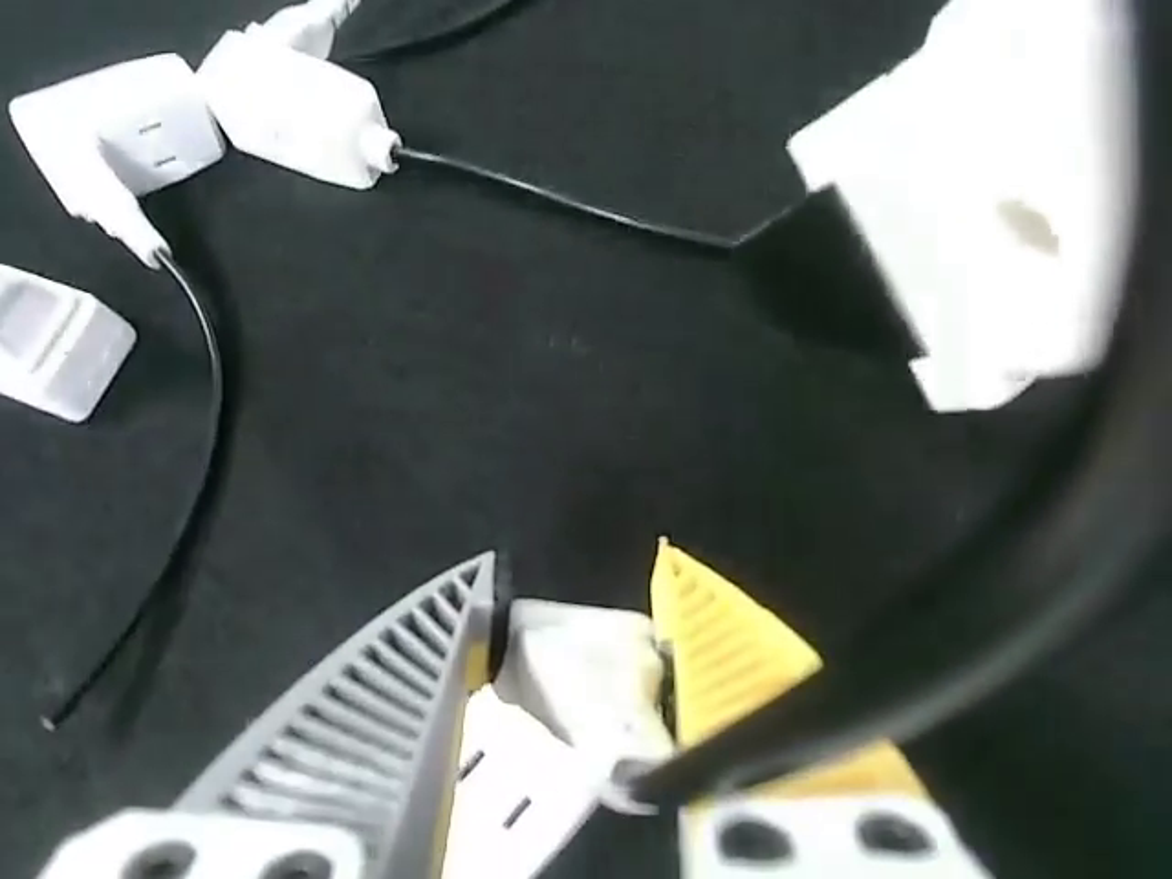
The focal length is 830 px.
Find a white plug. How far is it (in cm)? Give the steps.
Location: (295, 110)
Opposite edges: (198, 70), (394, 152)
Size in pixels = sqrt((394 - 198)**2 + (152 - 70)**2) = 212 px
Real size ~ 6.0 cm
Distance from the camera = focal length * real size / size in pixels = 830 * 6.0 / 212 = 23.5 cm
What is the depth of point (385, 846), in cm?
7.4
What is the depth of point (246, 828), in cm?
7.2
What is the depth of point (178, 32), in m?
0.282
